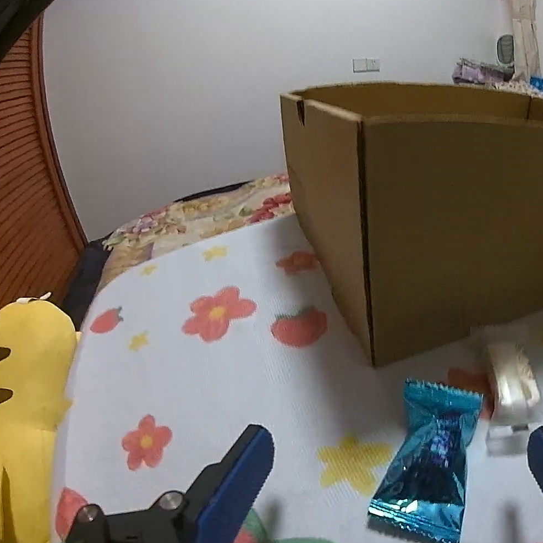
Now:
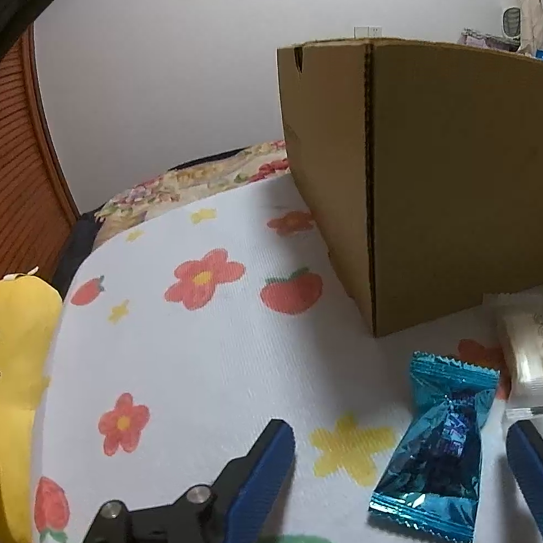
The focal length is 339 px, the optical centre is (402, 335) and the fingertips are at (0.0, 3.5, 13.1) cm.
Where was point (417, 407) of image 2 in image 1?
[410, 426]
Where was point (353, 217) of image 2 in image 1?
[352, 262]
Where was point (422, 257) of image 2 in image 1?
[412, 297]
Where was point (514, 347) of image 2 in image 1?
[496, 374]
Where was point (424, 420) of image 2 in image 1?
[416, 437]
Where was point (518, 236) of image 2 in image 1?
[499, 275]
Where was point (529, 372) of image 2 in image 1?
[509, 395]
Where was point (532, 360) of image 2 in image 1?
[512, 384]
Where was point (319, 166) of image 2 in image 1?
[321, 215]
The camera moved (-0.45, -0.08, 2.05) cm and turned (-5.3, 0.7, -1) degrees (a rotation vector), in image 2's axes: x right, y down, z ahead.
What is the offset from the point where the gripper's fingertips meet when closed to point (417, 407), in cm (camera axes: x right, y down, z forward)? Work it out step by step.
In image 1: (410, 426)
Lens distortion: too large to triangulate
Depth by eye ≈ 13.1 cm
Right of the camera = (x - centre x) · depth / focal length = (417 - 402) · 13.1 / 339 = 0.6 cm
Down from the camera = (y - centre y) · depth / focal length = (407 - 335) · 13.1 / 339 = 2.8 cm
From the fingertips = (right, down, depth) - fingertips = (0.6, 2.8, 13.1) - (0.0, 3.5, 13.1) = (0.6, -0.7, 0.0) cm
Would closing now pinch that exact spot? yes
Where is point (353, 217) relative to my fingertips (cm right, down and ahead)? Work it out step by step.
In image 1: (352, 262)
Lens distortion: too large to triangulate
Depth by eye ≈ 12.3 cm
Right of the camera ≈ -1.9 cm
Down from the camera ≈ -4.5 cm
From the fingertips = (right, down, depth) - fingertips = (-1.9, -4.5, 12.3) - (0.0, 3.5, 13.1) = (-1.9, -8.0, -0.8) cm
Would closing now pinch that exact spot? no
